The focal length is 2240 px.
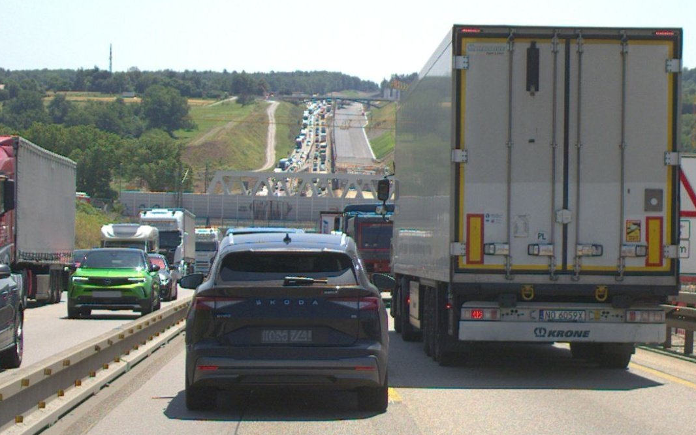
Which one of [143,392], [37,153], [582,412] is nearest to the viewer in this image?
[582,412]

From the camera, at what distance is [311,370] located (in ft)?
61.6

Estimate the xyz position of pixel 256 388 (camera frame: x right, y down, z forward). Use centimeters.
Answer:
(-78, 146, 1920)

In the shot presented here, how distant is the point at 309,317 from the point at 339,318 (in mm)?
253

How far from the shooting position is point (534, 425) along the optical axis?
61.6ft

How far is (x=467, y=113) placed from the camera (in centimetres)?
2584

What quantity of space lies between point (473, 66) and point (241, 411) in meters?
6.48

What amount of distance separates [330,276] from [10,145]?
104 ft

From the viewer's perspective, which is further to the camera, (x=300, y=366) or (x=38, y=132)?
(x=38, y=132)

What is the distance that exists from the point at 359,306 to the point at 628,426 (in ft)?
8.08

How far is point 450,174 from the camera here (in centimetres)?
2946

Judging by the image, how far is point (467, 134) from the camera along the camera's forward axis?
84.6 feet

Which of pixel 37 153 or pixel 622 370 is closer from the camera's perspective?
pixel 622 370

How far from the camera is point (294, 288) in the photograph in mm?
18788

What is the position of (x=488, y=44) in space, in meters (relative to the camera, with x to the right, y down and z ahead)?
(1.54, -1.89, 24.59)

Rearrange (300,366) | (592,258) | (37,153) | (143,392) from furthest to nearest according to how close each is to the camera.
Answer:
(37,153) → (592,258) → (143,392) → (300,366)

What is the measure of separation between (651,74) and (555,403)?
202 inches

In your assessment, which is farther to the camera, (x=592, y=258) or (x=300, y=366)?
(x=592, y=258)

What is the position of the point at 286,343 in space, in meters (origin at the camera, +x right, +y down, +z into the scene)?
(-0.52, 1.06, 18.88)

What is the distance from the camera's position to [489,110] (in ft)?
80.7

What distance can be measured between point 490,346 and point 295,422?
8.83 metres

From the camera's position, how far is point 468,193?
24968mm

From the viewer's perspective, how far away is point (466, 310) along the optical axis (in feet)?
89.9
